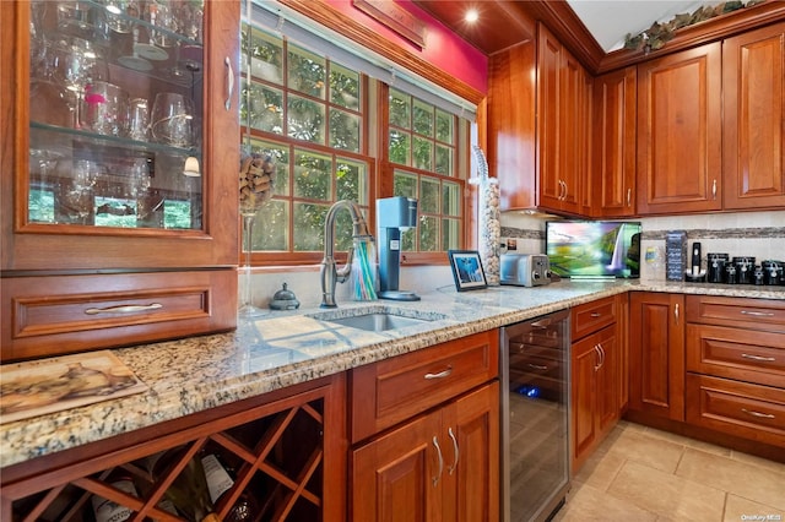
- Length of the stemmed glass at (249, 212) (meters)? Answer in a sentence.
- The estimated length of the stemmed glass at (249, 212) is 0.502 m.
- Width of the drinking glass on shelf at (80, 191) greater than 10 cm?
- nope
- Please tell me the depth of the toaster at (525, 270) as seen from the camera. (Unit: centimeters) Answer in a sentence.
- The distance between the lens and the toaster at (525, 270) is 230.7 cm.
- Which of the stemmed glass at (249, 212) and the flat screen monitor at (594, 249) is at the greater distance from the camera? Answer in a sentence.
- Comparing the flat screen monitor at (594, 249) and the stemmed glass at (249, 212), the more distant object is the flat screen monitor.
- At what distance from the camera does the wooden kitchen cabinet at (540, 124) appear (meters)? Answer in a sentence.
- The wooden kitchen cabinet at (540, 124) sits 2.427 m from the camera.
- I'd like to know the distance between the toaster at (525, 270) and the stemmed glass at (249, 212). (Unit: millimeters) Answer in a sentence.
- The Euclidean distance from the toaster at (525, 270) to the stemmed glass at (249, 212) measures 1437 mm.
